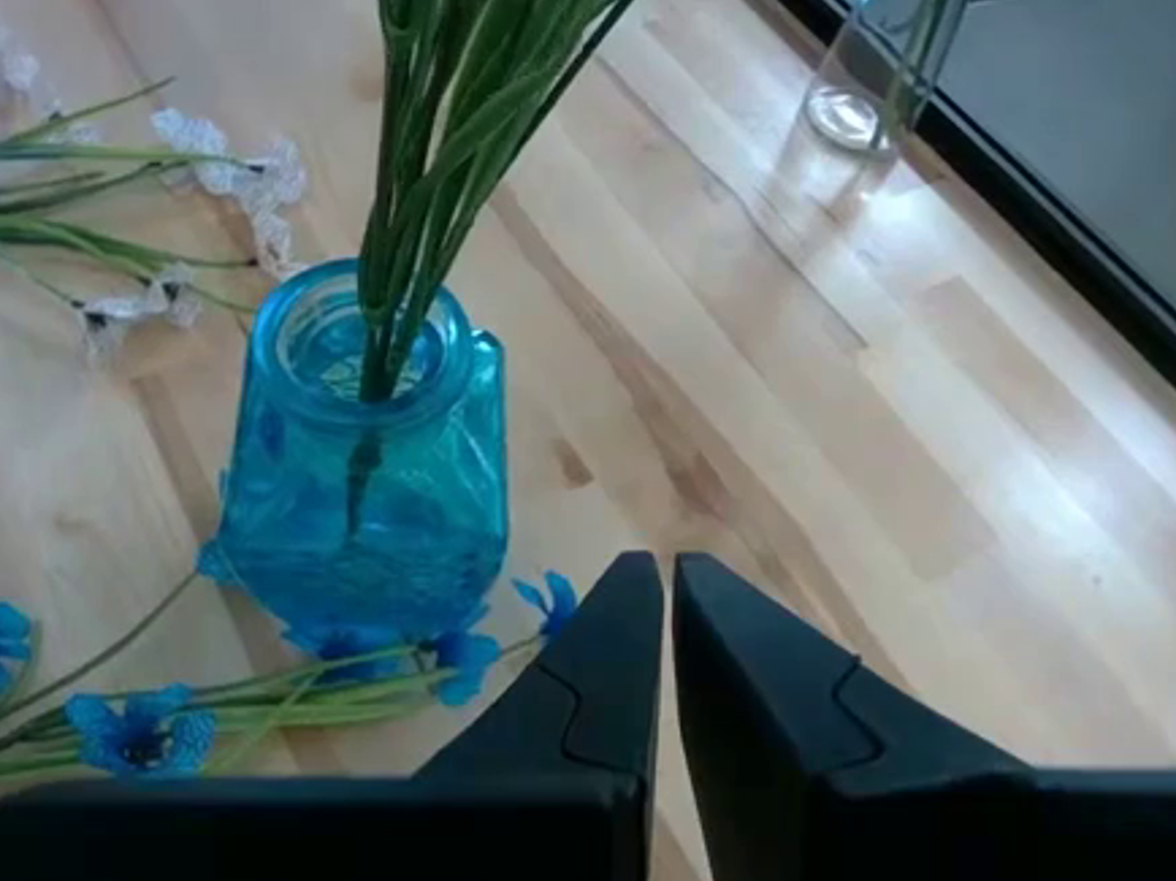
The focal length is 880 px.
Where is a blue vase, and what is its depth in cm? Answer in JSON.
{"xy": [372, 576], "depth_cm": 21.2}
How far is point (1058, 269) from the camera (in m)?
0.435
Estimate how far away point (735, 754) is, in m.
0.079
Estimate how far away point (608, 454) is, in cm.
33.3
